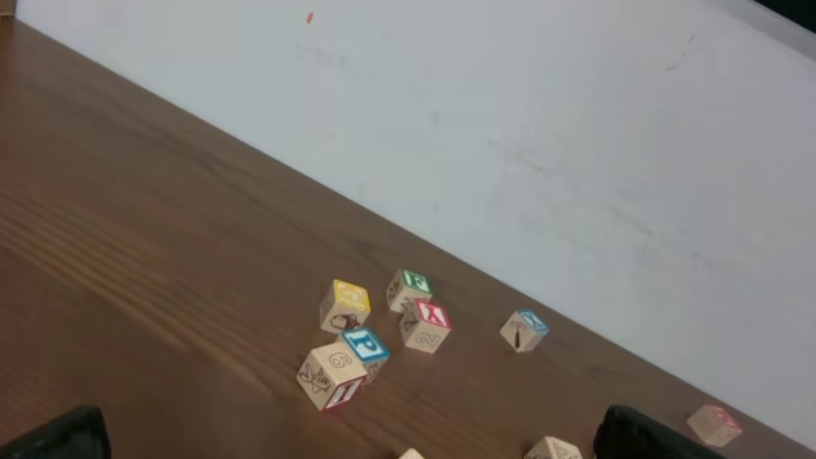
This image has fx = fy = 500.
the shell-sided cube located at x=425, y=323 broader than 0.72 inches yes
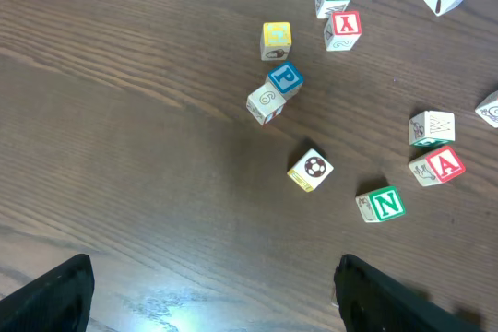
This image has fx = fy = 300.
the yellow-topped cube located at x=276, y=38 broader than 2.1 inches no
